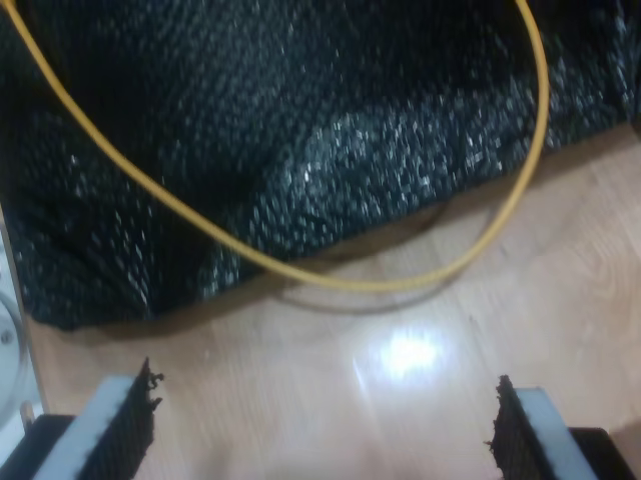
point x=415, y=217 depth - 440 mm
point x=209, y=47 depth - 424 mm
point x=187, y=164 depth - 406 mm
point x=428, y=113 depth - 409 mm
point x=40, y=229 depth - 395 mm
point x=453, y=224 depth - 439 mm
